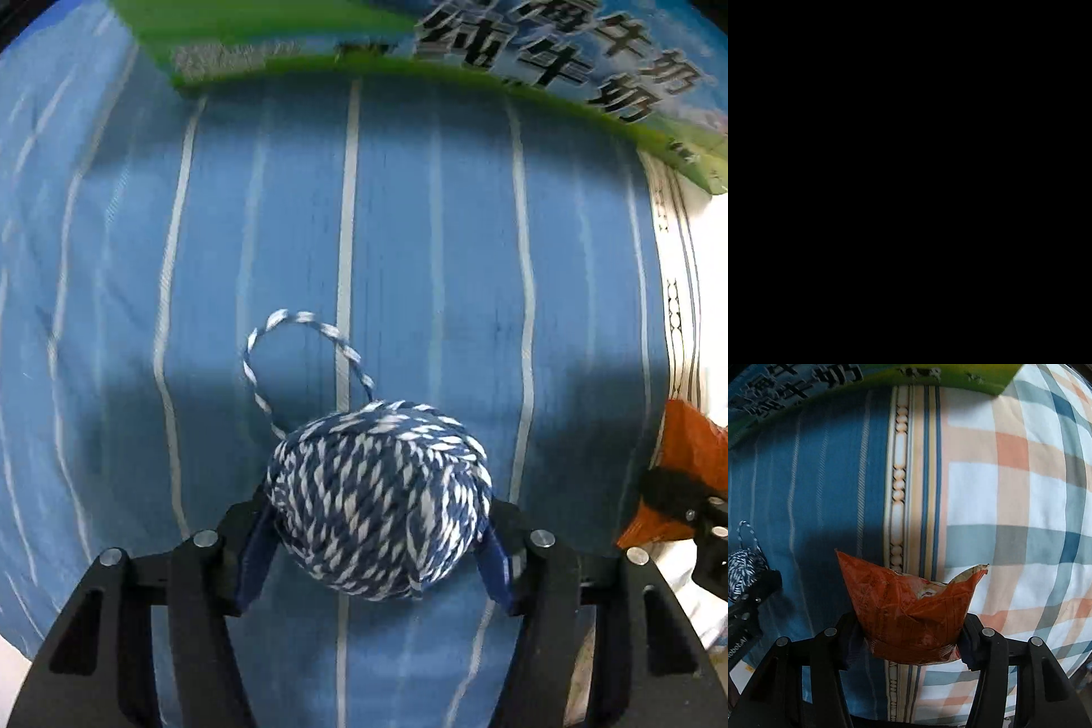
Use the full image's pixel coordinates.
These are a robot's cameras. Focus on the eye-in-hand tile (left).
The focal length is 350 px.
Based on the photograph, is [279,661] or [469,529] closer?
[469,529]

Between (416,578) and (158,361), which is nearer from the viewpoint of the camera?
(416,578)

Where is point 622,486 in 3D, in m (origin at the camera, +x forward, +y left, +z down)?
(0.112, -0.113, 0.052)

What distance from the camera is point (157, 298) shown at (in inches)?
3.95

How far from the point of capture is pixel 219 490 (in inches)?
4.08

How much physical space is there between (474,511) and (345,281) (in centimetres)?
7.5

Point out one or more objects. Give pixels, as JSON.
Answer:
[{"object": "milk carton", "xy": [481, 62]}]

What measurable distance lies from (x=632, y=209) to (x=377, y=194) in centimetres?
11.5

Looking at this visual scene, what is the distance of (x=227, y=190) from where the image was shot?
10.0cm

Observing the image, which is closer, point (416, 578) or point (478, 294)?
point (416, 578)

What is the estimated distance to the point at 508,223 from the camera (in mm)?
105

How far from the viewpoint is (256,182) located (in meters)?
0.10

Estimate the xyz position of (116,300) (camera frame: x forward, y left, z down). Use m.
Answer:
(0.099, 0.089, -0.024)

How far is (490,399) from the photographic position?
4.20 inches

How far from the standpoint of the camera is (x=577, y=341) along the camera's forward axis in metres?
0.11

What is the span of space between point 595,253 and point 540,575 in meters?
0.11

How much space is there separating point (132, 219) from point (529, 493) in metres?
0.18

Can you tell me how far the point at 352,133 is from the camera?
101mm
